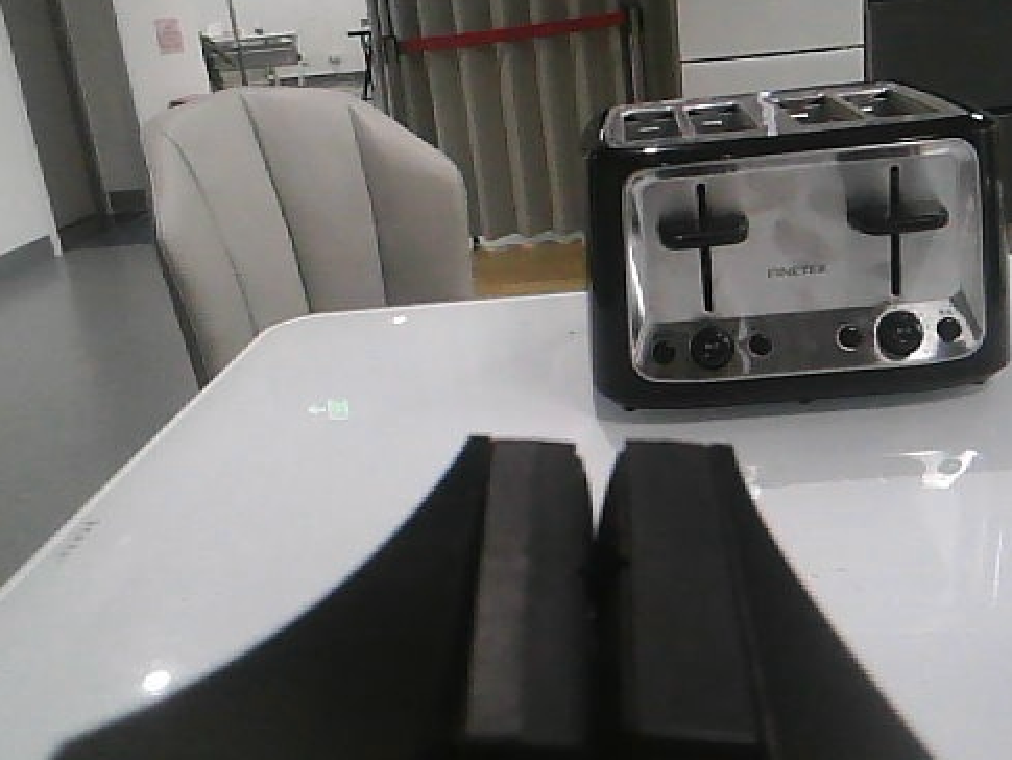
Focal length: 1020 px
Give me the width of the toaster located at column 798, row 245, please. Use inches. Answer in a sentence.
The span of the toaster located at column 798, row 245 from edge to edge is 9.7 in.
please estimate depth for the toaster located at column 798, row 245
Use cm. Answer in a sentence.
From the lens, the toaster located at column 798, row 245 is about 61.8 cm away.
